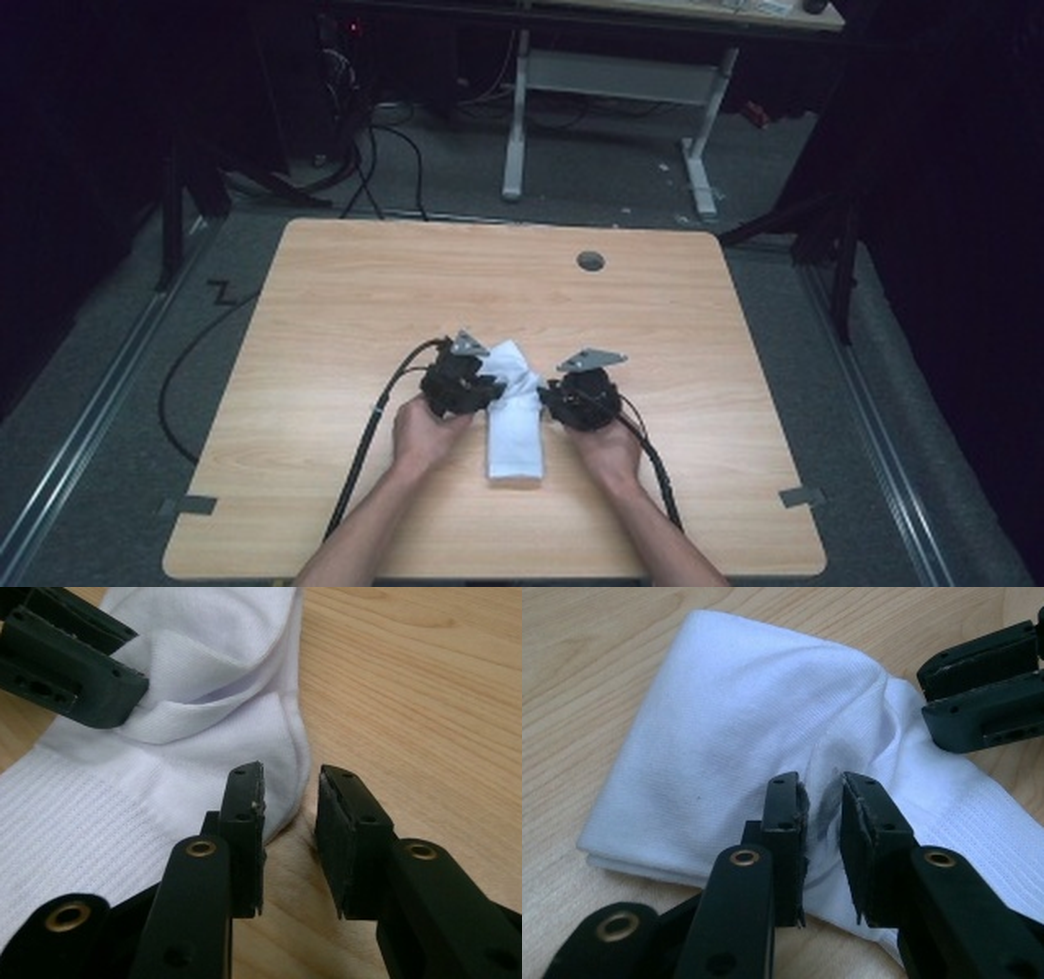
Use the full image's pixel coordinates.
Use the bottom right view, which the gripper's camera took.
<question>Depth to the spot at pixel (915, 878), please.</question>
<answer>The camera is 6.3cm from the spot at pixel (915, 878).</answer>
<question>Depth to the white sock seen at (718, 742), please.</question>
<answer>The camera is 8.9cm from the white sock seen at (718, 742).</answer>
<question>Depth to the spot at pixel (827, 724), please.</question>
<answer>The camera is 9.6cm from the spot at pixel (827, 724).</answer>
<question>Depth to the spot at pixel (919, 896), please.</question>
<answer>The camera is 6.1cm from the spot at pixel (919, 896).</answer>
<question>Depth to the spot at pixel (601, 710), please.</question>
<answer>The camera is 12.7cm from the spot at pixel (601, 710).</answer>
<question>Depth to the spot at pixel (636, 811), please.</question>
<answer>The camera is 8.5cm from the spot at pixel (636, 811).</answer>
